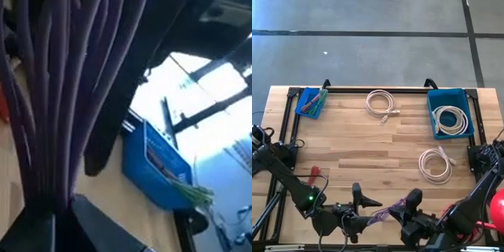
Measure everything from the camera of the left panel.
### Give me the range from the camera to the spot at 66,190. Roughly is fine. Use a full sentence.
Judging by eye, the spot at 66,190 is 4 inches from the camera.

### i need the depth for the spot at 231,103
Roughly is fine. Use a full sentence.
Measured from the camera, the spot at 231,103 is 146 inches away.

### How far back from the lens is the spot at 219,149? Roughly is fine. Use a full sentence.
The distance between the lens and the spot at 219,149 is 174 inches.

### how far apart the spot at 89,241 and the spot at 85,48
Roughly is fine. Use a full sentence.
From the spot at 89,241 to the spot at 85,48 it is 2 inches.

### Find the real distance, not the image one, between the spot at 64,55 and the spot at 231,103. Roughly is fine. Reply in plain English.
Straight-line distance, the spot at 64,55 to the spot at 231,103: 146 inches.

### how far away is the spot at 89,241 from the camera in this shot
Roughly is fine. Use a full sentence.
The spot at 89,241 is at a depth of 3 inches.

